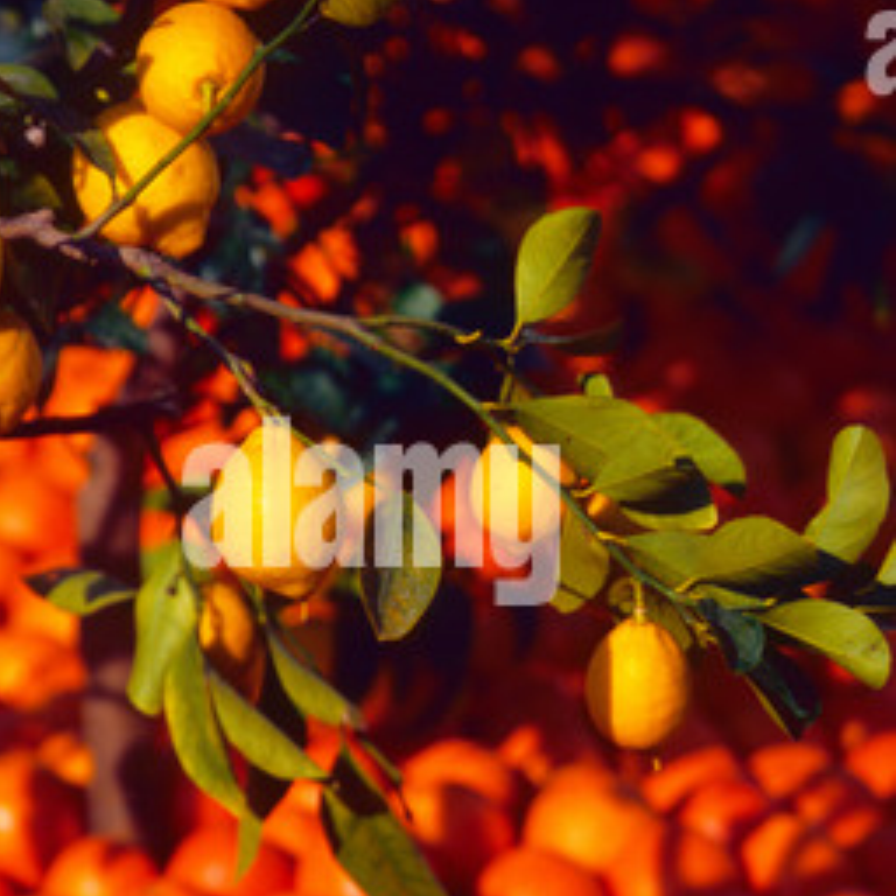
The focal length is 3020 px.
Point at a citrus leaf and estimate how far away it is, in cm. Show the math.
Location: (201, 729)
Edge pixels: (176, 652), (229, 813)
Span in pixels = sqrt((229 - 176)**2 + (813 - 652)**2) = 169 px
Real span ~ 7.2 cm
Distance from the camera = focal length * real span / span in pixels = 3020 * 7.2 / 169 = 128.7 cm
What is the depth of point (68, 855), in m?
1.976
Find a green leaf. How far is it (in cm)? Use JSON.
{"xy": [386, 855], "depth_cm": 137.1}
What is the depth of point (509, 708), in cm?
220.7
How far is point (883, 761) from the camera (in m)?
2.105
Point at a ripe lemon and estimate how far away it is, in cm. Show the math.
Location: (278, 516)
Edge pixels: (257, 428), (295, 600)
Span in pixels = sqrt((295 - 257)**2 + (600 - 428)**2) = 176 px
Real span ~ 6.9 cm
Distance from the camera = focal length * real span / span in pixels = 3020 * 6.9 / 176 = 118.4 cm
